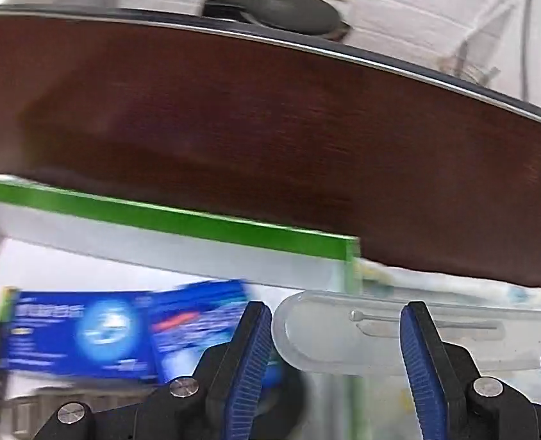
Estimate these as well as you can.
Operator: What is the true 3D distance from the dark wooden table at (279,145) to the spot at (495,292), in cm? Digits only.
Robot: 19.8
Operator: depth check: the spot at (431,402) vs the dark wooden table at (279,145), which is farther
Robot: dark wooden table at (279,145)
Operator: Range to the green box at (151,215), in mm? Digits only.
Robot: 217
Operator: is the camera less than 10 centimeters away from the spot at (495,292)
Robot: no
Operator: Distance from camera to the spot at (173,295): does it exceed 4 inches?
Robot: yes
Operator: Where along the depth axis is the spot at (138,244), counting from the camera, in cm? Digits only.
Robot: 23.8
